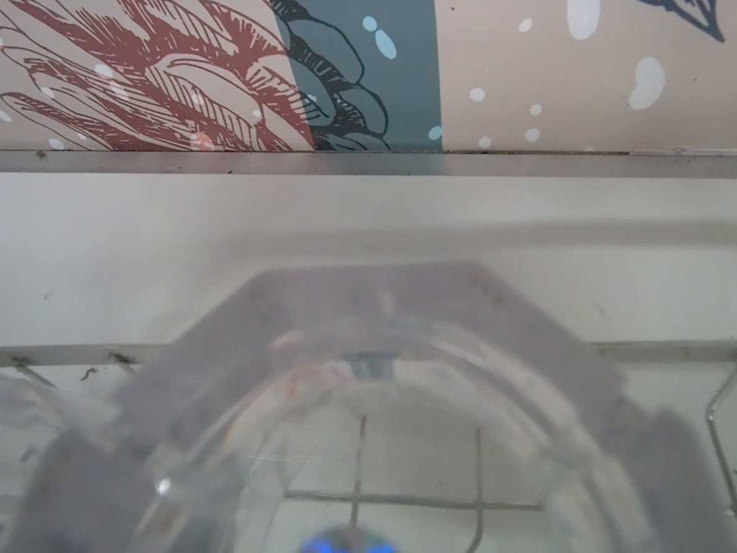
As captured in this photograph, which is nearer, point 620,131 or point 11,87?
point 620,131

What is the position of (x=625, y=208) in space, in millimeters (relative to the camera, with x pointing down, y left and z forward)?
(-33, -134, 206)

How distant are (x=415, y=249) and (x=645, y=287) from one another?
0.111 m

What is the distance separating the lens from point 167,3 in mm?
233

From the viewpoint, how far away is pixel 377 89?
24.7 centimetres

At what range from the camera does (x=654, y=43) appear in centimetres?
19.5

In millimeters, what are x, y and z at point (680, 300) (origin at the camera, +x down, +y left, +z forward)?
(10, -142, 180)

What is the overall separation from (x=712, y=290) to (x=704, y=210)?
43 mm

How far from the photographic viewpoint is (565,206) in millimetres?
213

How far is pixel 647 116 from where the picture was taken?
0.223m

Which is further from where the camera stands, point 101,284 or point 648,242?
point 101,284

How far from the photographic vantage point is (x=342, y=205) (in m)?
0.242

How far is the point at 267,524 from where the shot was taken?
0.580ft

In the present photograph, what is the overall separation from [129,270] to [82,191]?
0.258 ft

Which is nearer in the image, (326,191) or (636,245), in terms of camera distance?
(636,245)

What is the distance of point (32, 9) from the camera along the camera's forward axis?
0.825ft

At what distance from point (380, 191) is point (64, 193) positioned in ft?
0.676
